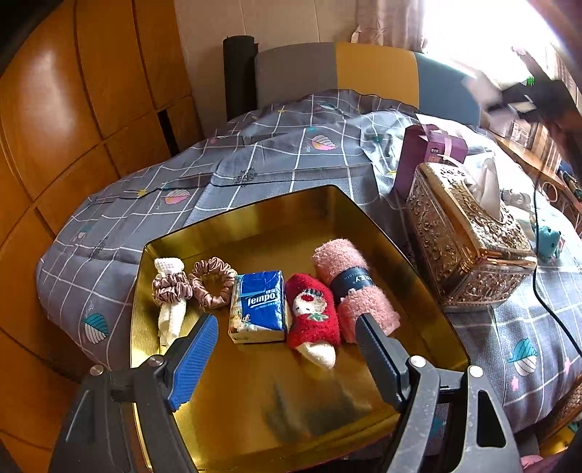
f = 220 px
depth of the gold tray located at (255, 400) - 17.6 cm
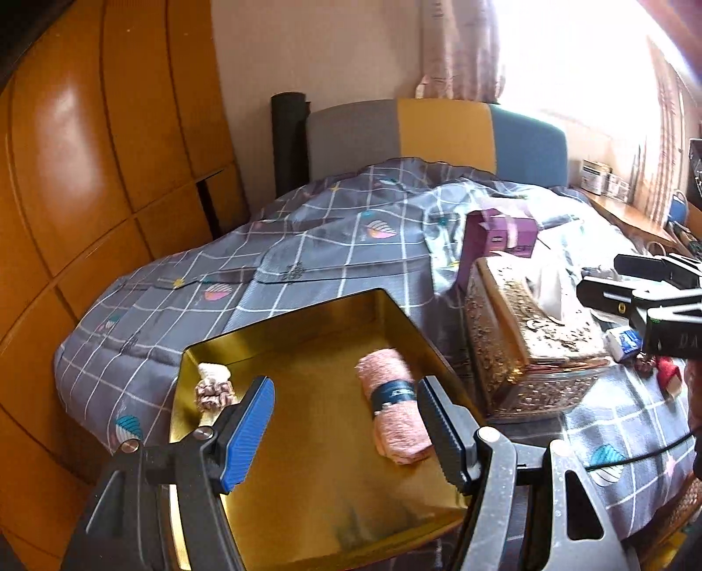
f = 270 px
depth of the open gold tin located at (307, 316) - 34.4 cm
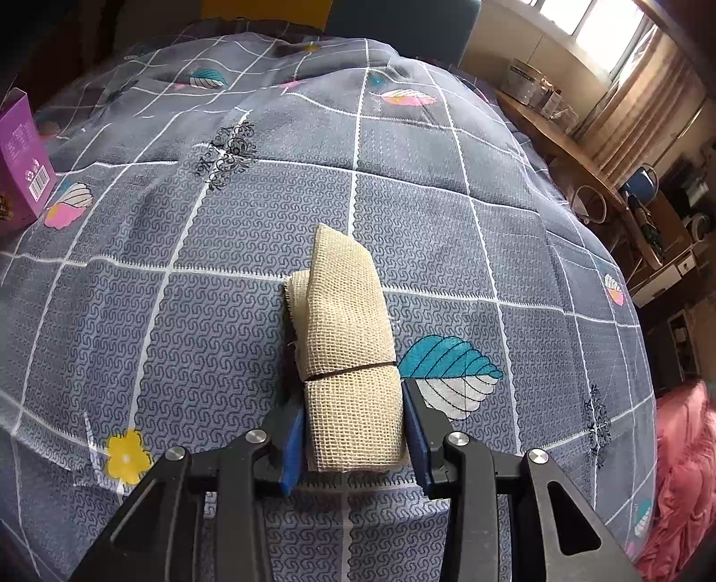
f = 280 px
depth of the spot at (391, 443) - 9.2 cm
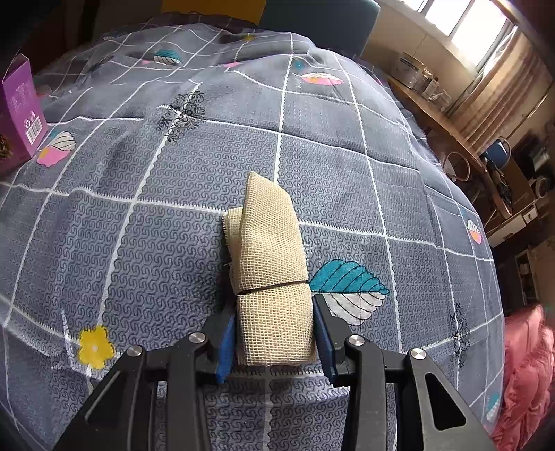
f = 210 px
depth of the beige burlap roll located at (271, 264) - 10.3 cm
